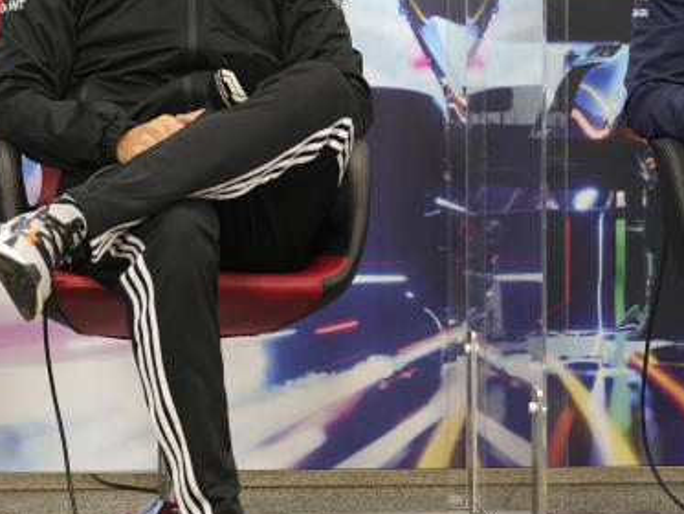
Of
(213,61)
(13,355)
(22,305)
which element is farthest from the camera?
(13,355)

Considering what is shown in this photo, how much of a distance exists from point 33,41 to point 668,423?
1482 millimetres

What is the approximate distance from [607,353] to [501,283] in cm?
63

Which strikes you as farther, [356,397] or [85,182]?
[356,397]

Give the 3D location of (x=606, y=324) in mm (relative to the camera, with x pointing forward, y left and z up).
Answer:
(3484, -505, -126)

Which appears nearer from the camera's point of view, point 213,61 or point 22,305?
point 22,305

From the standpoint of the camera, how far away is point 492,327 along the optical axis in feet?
9.96

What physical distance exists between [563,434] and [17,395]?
1150 mm

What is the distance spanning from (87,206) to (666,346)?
4.80 ft

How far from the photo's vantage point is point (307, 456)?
3.50 meters

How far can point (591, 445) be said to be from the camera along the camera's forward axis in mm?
3478

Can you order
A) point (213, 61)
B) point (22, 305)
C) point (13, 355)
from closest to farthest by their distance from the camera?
point (22, 305) → point (213, 61) → point (13, 355)

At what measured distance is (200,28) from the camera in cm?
290

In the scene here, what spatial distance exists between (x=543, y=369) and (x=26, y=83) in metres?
0.92

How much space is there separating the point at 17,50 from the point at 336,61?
515 millimetres

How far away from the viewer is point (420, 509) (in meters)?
3.28

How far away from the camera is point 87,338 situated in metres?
3.41

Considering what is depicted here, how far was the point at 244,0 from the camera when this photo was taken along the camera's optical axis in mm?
2948

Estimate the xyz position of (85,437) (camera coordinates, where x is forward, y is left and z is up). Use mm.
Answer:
(3434, 497, -350)

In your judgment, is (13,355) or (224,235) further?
(13,355)

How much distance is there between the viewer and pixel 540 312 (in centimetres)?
271

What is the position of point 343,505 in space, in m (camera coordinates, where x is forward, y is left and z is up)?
(3.31, 0.00, -0.45)

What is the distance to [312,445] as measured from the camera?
3498mm
